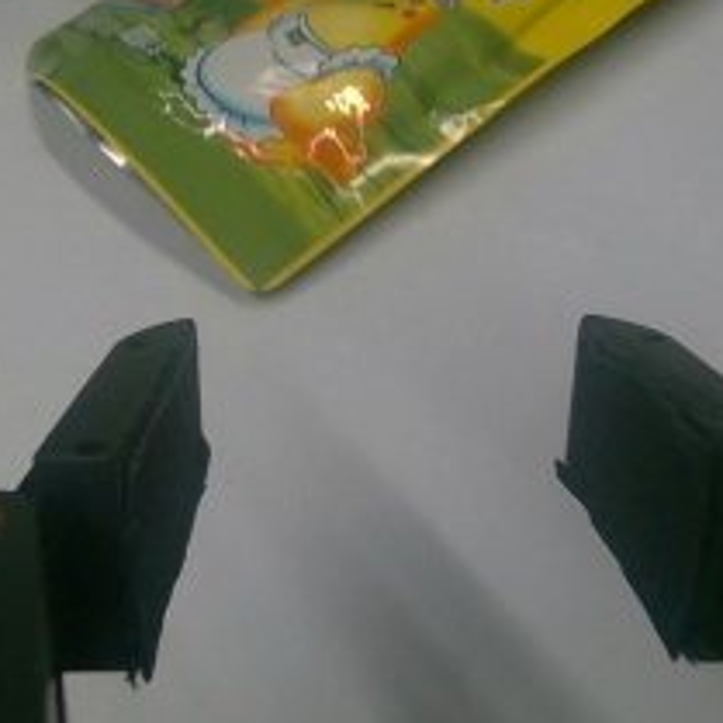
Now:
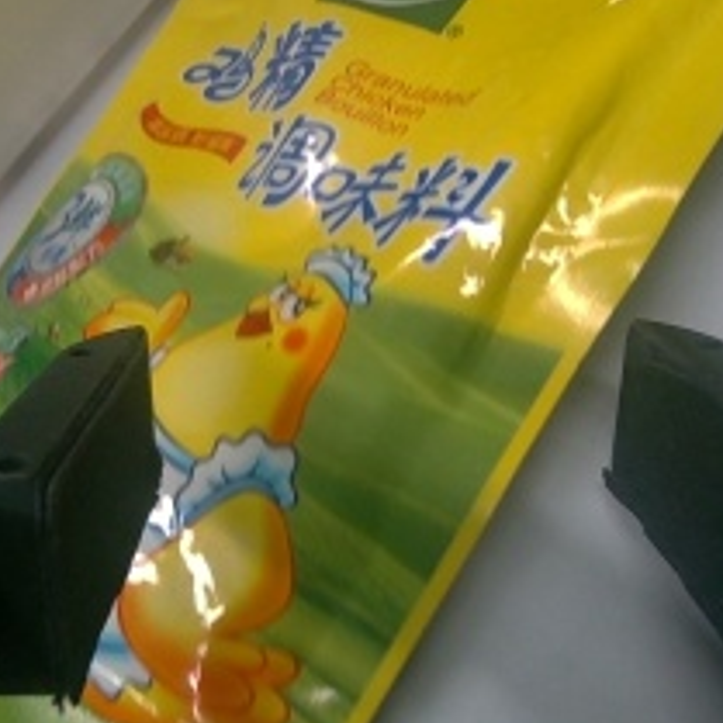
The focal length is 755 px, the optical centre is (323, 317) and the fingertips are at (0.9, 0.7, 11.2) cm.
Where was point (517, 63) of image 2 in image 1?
out of view
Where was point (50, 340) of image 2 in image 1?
out of view
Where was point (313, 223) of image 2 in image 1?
out of view
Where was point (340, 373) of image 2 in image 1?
[432, 33]
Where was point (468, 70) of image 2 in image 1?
out of view
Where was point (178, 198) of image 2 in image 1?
out of view
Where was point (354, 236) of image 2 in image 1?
out of view
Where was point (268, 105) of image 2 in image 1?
out of view
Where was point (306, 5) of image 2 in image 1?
out of view
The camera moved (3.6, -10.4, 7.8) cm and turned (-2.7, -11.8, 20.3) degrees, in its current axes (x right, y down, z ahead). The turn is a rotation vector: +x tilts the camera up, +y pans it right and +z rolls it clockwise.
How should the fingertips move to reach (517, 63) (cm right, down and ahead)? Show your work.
Match in image 1: out of view, so can't triangulate
Depth by eye ≈ 12.9 cm
Right of the camera = (x - centre x) × depth / focal length = (517 - 323) × 12.9 / 755 = 3.3 cm
Down from the camera = (y - centre y) × depth / focal length = (63 - 317) × 12.9 / 755 = -4.3 cm
From the fingertips = (right, down, depth) - fingertips = (3.3, -4.3, 12.9) - (0.9, 0.7, 11.2) = (2.4, -5.0, 1.7) cm
Between the fingers? no
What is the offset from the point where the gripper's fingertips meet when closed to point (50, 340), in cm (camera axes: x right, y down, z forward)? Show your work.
Match in image 1: out of view, so can't triangulate
Depth by eye ≈ 14.5 cm
Right of the camera = (x - centre x) × depth / focal length = (50 - 323) × 14.5 / 755 = -5.2 cm
Down from the camera = (y - centre y) × depth / focal length = (340 - 317) × 14.5 / 755 = 0.4 cm
From the fingertips = (right, down, depth) - fingertips = (-5.2, 0.4, 14.5) - (0.9, 0.7, 11.2) = (-6.1, -0.3, 3.3) cm
Between the fingers? no
